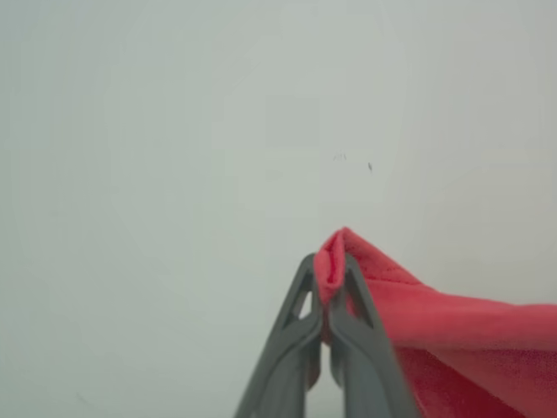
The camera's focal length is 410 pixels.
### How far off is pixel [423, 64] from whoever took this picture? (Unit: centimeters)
Approximately 47.4 centimeters.

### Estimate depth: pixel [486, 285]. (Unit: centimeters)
Approximately 50.9 centimeters.

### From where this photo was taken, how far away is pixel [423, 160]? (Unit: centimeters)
Approximately 49.1 centimeters.

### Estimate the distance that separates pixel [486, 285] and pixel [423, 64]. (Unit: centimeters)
Approximately 29.2 centimeters.

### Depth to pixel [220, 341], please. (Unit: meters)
Approximately 0.533 meters.

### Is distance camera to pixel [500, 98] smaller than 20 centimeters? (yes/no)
No.

